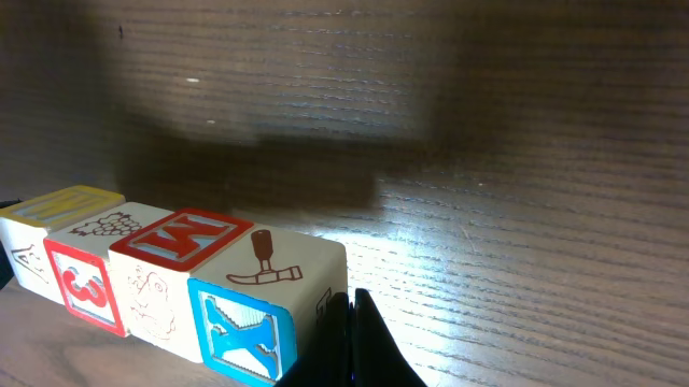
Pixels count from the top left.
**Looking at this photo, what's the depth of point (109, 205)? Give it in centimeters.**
Around 12.8cm.

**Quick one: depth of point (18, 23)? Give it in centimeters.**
Around 15.5cm.

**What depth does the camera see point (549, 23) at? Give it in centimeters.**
Around 10.4cm.

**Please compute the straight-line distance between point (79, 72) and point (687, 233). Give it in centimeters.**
Around 23.7cm.

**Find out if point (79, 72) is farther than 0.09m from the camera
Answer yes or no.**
Yes.

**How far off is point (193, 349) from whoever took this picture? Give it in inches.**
Around 3.7in.

